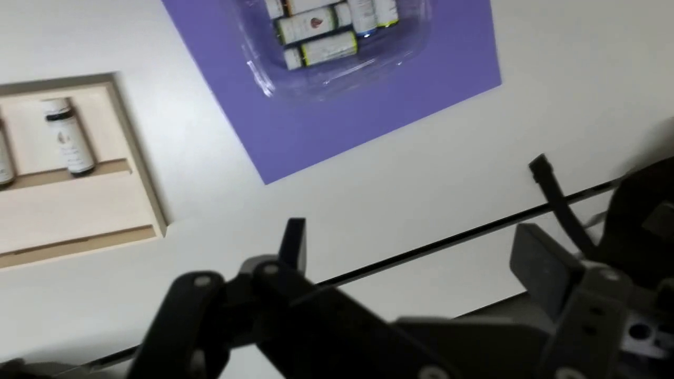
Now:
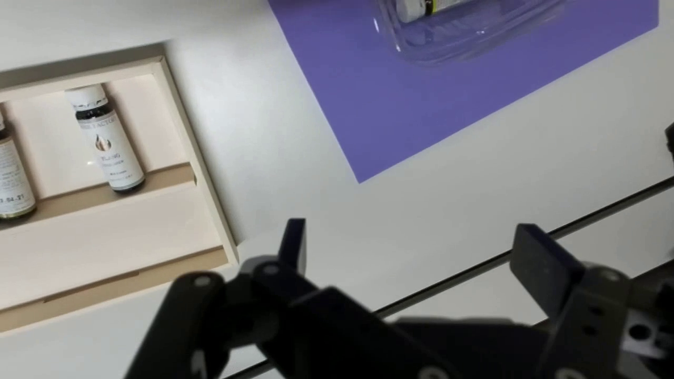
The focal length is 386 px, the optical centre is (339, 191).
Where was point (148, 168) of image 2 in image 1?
[99, 160]
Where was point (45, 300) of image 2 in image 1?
[16, 253]
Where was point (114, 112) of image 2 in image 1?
[73, 117]
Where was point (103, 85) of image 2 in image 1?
[67, 99]
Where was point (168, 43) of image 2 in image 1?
[116, 73]
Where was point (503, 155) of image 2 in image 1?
[386, 174]
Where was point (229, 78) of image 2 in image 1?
[161, 100]
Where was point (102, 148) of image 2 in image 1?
[63, 141]
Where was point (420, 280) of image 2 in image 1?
[323, 272]
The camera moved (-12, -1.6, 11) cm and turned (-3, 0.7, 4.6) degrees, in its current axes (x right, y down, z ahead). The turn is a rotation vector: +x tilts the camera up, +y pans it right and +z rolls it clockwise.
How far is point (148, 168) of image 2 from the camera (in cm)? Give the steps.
Same point in image 1: (99, 160)
Lens distortion: small
Without the rotation = (99, 160) rotated by (3, -0.7, -4.6) degrees = (89, 159)
Shift in x = 89 − 148 = -59 px
Pixels from centre = 89 − 339 = -250 px
Depth = (focal length × move right − pixels from centre × move ahead) ÷ shift = (386 × (-12) − (-250) × 11) ÷ (-59) = (-4632 − (-2750)) ÷ (-59) = -1882 ÷ (-59) = 31.9 cm
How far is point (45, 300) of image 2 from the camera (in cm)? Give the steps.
Same point in image 1: (16, 253)
Lens distortion: small
Without the rotation = (16, 253) rotated by (3, -0.7, -4.6) degrees = (16, 259)
Shift in y = 259 − 300 = -41 px
Pixels from centre = 259 − 191 = 68 px
Depth = (focal length × move down − pixels from centre × move ahead) ÷ shift = (386 × (-1.6) − 68 × 11) ÷ (-41) = (-617.6 − 748) ÷ (-41) = -1365.6 ÷ (-41) = 33.3 cm
